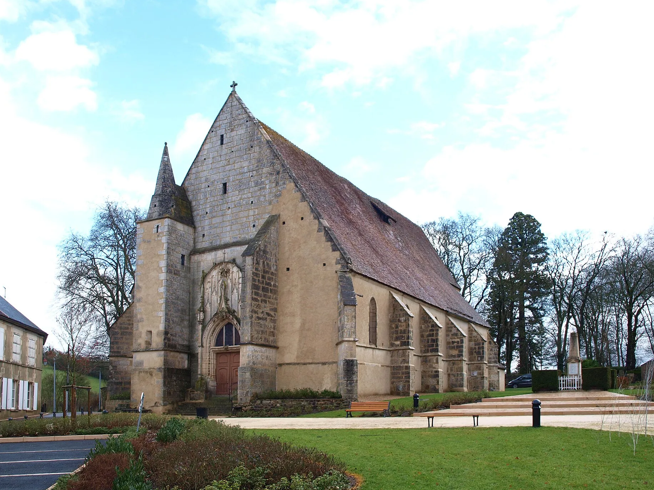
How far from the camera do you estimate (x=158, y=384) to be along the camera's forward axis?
27944mm

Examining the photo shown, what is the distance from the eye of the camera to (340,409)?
24044 mm

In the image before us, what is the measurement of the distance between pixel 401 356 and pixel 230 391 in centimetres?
776

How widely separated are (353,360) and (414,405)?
379 cm

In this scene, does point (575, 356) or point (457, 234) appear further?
point (457, 234)

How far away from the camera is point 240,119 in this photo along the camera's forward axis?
30561mm

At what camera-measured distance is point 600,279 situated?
50.1 meters

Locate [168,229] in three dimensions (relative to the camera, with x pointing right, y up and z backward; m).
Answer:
(-7.27, 0.72, -29.71)

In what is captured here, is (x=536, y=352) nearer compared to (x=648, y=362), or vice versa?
(x=648, y=362)

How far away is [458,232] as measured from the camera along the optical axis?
58.7 metres

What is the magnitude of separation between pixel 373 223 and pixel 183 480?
92.1 feet

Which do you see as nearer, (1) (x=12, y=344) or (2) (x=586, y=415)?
(2) (x=586, y=415)

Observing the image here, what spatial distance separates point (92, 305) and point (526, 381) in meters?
29.6

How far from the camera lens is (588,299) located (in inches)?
2042

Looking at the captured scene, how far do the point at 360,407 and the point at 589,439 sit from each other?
9961mm

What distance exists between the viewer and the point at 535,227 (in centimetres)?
5574

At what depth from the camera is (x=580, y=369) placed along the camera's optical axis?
2743cm

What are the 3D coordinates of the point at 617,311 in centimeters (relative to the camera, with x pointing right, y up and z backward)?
(2304, -527, -5166)

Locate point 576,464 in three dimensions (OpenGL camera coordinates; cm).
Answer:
(398, -351, -1038)

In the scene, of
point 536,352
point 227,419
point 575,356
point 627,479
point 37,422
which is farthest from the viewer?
point 536,352

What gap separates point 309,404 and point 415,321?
9.66 m

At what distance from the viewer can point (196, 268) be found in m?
30.5

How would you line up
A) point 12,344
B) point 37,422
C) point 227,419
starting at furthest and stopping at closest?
point 12,344
point 227,419
point 37,422
